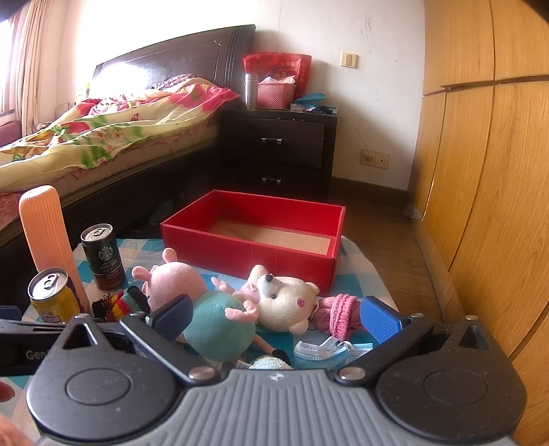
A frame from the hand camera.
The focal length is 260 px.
<question>Would you say the spot seen at (220, 323) is behind point (160, 39), depth-wise, from the camera's view? Write 1 for yes and 0 for no.</question>
<answer>0</answer>
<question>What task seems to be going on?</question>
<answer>Sorting or tidying up items</answer>
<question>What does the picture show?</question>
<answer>A gripper faces a cluttered surface with plush toys, cans and an open red box in a bedroom with a bed, a dark cabinet and a wooden wardrobe.</answer>
<question>Which is farther from the spot the photo was taken from, point (233, 100) or the spot seen at (117, 305)?</question>
<answer>point (233, 100)</answer>
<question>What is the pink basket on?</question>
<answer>The pink basket is on top of the dark cabinet with drawers.</answer>
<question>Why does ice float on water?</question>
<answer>Ice floats because it is less dense than liquid water.</answer>
